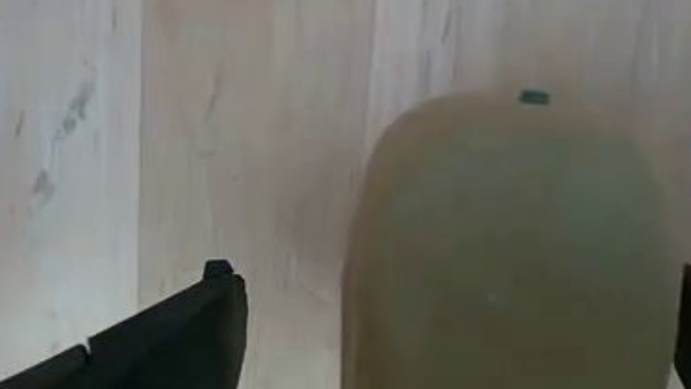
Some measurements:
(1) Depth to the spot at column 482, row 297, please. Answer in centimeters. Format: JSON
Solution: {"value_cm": 7.3}
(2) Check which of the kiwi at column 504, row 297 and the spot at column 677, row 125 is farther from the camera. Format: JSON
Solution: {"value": "spot at column 677, row 125"}
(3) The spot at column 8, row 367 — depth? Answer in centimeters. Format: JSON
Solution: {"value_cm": 14.8}
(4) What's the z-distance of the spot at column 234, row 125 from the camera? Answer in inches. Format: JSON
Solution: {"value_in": 4.7}
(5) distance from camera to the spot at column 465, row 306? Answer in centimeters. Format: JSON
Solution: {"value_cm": 7.3}
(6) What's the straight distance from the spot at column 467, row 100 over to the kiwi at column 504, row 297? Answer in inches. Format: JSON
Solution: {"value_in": 1.7}
